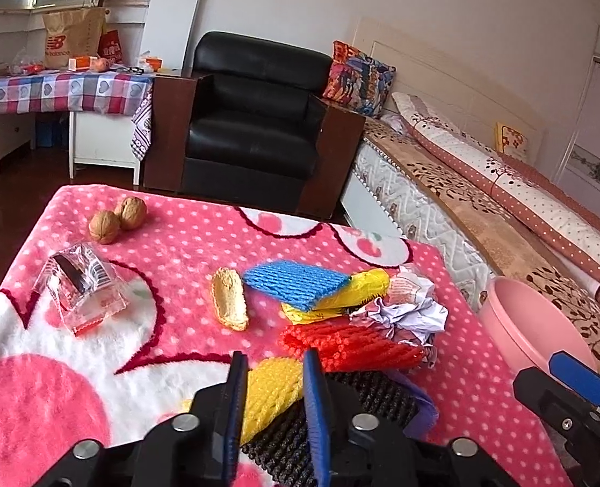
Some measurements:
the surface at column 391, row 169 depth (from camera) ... 117.5 cm.
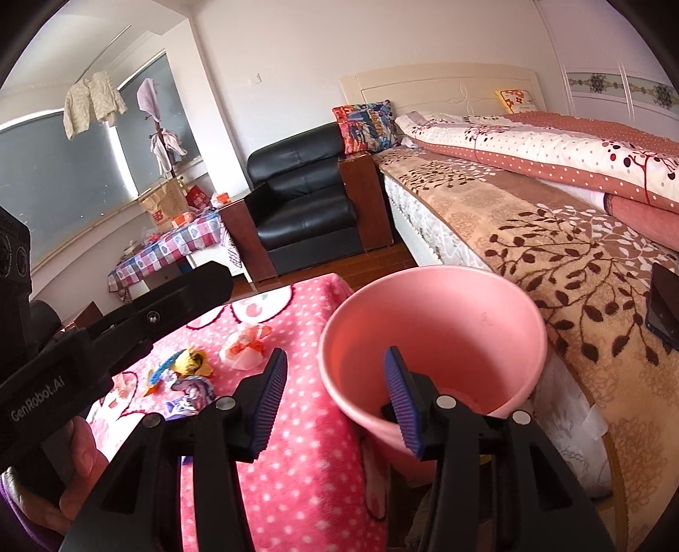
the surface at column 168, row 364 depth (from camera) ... 29.4 cm.
